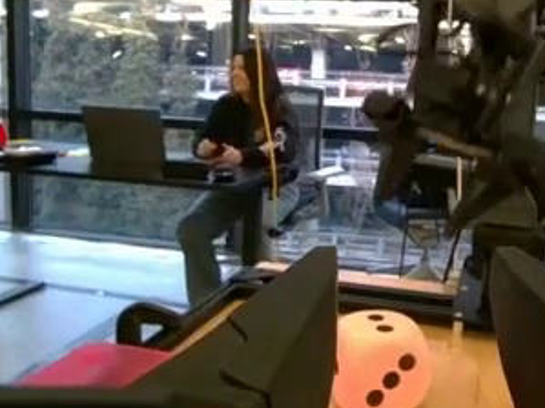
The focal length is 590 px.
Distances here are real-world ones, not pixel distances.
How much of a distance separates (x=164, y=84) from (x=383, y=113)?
8.667ft

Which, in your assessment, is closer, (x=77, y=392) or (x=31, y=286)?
(x=77, y=392)

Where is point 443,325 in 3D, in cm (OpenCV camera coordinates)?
(20.5, 14.4, 68.8)

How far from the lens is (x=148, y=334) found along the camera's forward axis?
679 millimetres

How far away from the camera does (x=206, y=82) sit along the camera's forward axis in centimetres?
296.8

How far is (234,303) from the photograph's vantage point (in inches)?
30.07

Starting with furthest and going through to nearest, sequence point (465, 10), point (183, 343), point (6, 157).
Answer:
point (6, 157) → point (183, 343) → point (465, 10)

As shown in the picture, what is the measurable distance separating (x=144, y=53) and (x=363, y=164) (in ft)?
4.041

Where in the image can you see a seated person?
(237,135)

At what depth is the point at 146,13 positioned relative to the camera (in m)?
2.983

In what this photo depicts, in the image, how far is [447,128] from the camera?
497 millimetres

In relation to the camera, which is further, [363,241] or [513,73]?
[363,241]

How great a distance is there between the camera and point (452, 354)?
2.020 ft

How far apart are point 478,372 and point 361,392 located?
14.1 centimetres

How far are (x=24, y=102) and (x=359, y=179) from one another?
5.900 ft

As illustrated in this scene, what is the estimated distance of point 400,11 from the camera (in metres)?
2.625

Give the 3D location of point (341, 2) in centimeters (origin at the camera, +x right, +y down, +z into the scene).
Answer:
(32.7, -94.3, 269.1)

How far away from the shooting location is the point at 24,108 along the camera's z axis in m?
3.235
